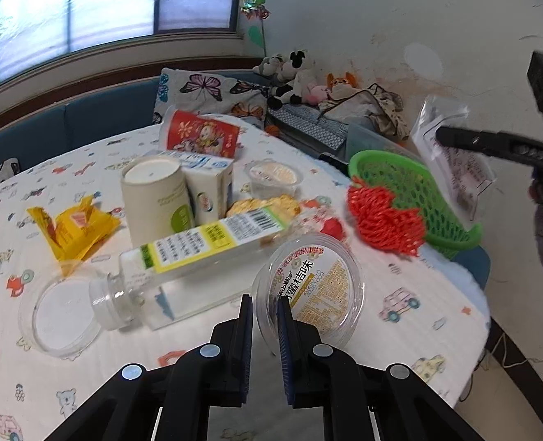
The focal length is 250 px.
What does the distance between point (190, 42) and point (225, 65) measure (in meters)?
0.49

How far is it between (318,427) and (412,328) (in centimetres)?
11.9

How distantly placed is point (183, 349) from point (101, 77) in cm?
158.4

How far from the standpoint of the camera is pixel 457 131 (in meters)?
0.16

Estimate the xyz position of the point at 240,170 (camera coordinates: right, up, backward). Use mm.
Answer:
(-46, 74, -368)

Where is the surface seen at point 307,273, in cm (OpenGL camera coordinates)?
(1.9, -2.7, -12.8)

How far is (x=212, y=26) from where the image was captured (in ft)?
5.30

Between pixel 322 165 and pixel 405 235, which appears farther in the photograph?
pixel 322 165

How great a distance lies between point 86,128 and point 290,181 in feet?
3.83

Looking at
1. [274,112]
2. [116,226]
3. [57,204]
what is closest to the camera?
[116,226]

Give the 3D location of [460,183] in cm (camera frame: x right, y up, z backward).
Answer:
(18.9, 4.1, -20.1)

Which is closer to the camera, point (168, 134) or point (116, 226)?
point (116, 226)

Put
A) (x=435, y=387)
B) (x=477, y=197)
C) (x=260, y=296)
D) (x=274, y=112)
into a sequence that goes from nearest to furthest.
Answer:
(x=260, y=296) < (x=435, y=387) < (x=477, y=197) < (x=274, y=112)

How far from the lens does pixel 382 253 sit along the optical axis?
25.5cm

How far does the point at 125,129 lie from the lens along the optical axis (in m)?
1.04

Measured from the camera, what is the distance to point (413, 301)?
0.21 meters

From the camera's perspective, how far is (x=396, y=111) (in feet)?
3.13

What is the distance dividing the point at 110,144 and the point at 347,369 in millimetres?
568

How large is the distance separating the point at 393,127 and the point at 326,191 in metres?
0.84

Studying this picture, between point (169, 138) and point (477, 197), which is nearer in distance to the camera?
point (477, 197)

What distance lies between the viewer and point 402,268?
0.24 metres

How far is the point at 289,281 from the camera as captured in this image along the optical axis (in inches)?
4.88

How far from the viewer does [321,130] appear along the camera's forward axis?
43.97 inches
